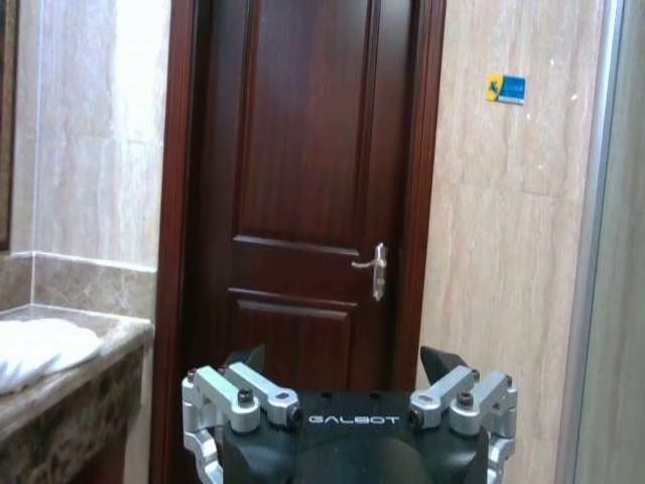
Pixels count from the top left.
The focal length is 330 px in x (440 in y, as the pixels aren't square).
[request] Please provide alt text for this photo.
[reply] A robotic gripper faces a closed dark wooden door set between pale, stone-patterned walls.
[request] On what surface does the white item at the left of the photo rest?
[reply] The white item rests on a stone countertop.
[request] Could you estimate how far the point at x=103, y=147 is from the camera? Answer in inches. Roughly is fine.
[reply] Roughly 39 inches.
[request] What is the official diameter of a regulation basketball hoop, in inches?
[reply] 18 inches
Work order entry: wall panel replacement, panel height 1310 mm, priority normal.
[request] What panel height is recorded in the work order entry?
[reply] 1310 mm
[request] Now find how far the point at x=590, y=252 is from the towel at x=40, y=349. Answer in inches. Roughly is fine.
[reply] Roughly 56 inches.
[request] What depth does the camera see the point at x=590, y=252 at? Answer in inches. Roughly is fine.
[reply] Roughly 40 inches.
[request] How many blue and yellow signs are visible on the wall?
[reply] There is one blue and yellow sign on the wall.
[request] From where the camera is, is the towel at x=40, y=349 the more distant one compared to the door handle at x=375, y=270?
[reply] No.
